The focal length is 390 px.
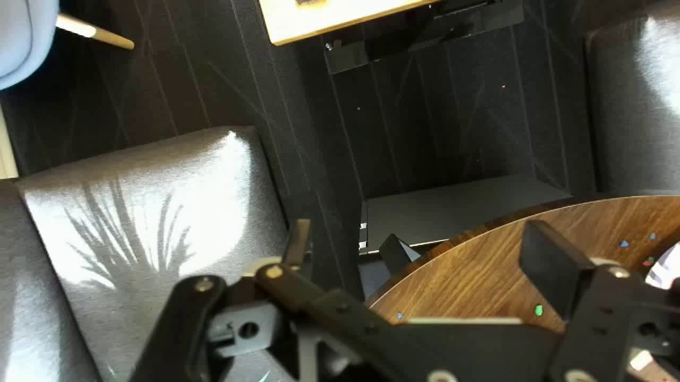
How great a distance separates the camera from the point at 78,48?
1374 millimetres

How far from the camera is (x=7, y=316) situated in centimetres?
117.9

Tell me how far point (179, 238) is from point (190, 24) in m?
0.72

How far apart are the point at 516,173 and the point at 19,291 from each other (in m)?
1.67

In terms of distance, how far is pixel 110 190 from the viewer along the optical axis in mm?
1215

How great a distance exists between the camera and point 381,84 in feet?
4.32

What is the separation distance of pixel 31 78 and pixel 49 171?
407mm

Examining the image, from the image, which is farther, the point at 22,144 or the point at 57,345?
the point at 22,144

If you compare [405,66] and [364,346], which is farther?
[405,66]

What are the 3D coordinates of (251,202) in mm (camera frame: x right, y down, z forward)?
(-286, 32, 1210)

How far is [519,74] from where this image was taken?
1.29 meters

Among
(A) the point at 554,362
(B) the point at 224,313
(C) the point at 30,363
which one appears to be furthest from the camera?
(C) the point at 30,363

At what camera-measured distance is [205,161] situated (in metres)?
1.18

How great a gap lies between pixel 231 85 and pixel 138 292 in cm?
76.7

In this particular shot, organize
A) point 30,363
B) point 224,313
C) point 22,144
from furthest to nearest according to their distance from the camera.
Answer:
point 22,144, point 30,363, point 224,313

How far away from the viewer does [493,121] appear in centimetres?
133.0

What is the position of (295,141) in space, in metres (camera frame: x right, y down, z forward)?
(-0.170, -0.181, 1.384)

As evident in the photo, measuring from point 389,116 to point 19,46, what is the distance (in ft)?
3.32

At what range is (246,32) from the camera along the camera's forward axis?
131.5 cm

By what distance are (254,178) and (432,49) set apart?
0.71 m

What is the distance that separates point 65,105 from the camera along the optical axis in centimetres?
142.9

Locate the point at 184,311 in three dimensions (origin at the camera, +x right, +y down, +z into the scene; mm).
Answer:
(-39, 29, 96)
